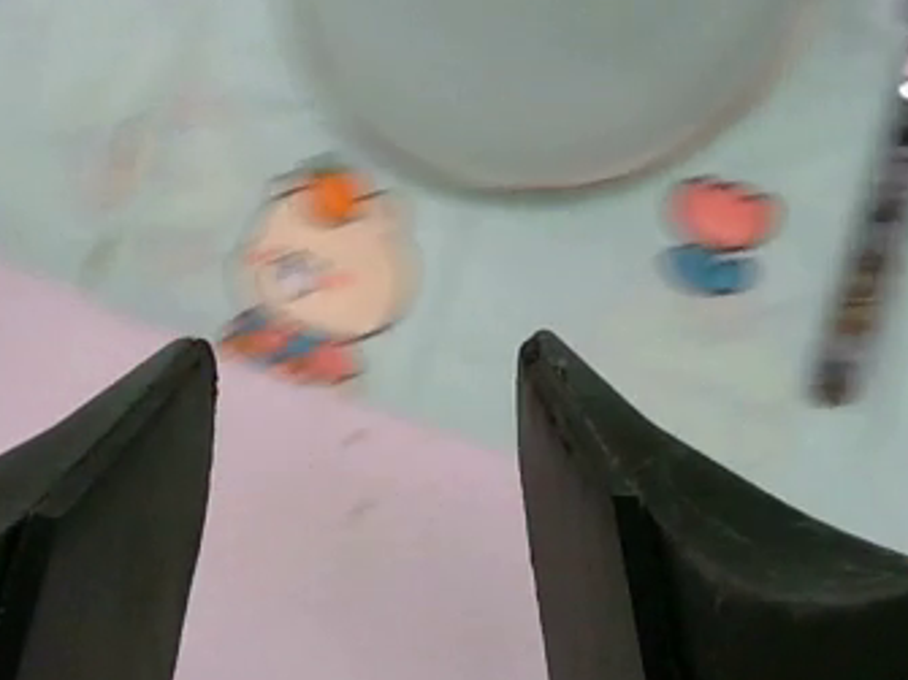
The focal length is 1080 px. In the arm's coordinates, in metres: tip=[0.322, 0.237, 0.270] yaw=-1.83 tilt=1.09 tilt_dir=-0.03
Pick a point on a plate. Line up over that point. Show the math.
Plate: at (554, 23)
Spot straight below the gripper: (669, 377)
Gap right in the image ≈ -0.032 m
Gap up in the image ≈ 0.126 m
Image right, in the arm's axes = (cos(yaw), sin(yaw)) = (cos(-1.83), sin(-1.83)) = (-0.256, -0.967)
Image up, in the arm's axes = (-sin(yaw), cos(yaw)) = (0.967, -0.256)
Move = gap right × image right + gap up × image up = -0.032 × (-0.256, -0.967) + 0.126 × (0.967, -0.256) = (0.130, -0.001) m
Target = tip + move = (0.322, 0.237) + (0.130, -0.001) = (0.452, 0.236) m
Distance to move = √(0.130² + (-0.001)²) = 0.130 m
Lined up before moving (within 0.02 m)? 0.130 ≥ 0.02, so no
